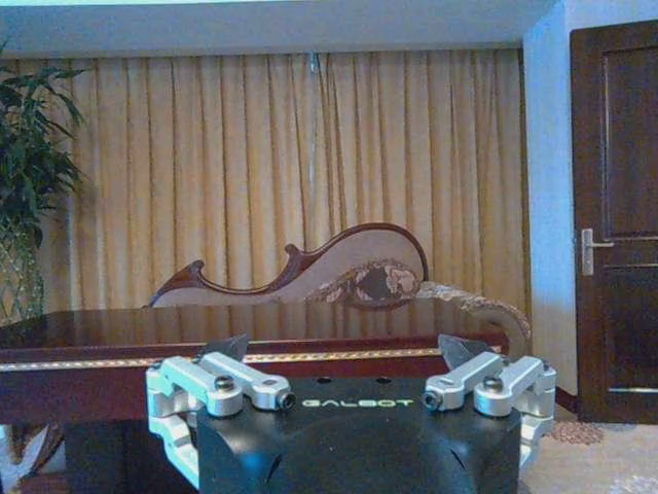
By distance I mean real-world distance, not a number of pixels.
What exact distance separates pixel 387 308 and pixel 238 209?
2.050 meters

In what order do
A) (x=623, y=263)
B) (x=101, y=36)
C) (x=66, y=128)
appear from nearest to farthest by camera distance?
(x=623, y=263), (x=101, y=36), (x=66, y=128)

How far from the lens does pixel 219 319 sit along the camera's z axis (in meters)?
1.031

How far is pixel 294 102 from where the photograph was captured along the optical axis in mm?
2922

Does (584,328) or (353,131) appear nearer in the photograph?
(584,328)

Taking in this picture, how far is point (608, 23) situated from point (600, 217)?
3.529 ft

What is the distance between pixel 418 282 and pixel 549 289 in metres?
0.833

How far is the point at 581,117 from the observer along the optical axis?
204.4cm

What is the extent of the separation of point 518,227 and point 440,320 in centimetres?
241.5

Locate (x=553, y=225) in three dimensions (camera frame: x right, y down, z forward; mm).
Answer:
(1323, -139, 2313)

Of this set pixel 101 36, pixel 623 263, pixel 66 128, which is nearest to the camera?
pixel 623 263

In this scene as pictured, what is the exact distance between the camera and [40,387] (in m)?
0.785

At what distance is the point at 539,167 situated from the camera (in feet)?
8.032

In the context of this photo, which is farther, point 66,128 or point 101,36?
point 66,128

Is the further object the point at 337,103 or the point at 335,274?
the point at 337,103

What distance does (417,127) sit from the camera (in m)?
2.978

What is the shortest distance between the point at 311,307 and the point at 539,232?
1.916 meters

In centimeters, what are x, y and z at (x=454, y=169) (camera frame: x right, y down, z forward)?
(97.1, -60.2, 299.7)

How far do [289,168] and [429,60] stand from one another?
51.91 inches

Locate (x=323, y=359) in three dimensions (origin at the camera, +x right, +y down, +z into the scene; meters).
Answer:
(-0.003, 0.218, 0.799)

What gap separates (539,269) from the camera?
248.5 cm

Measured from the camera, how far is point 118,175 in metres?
2.894

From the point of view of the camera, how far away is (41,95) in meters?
2.449
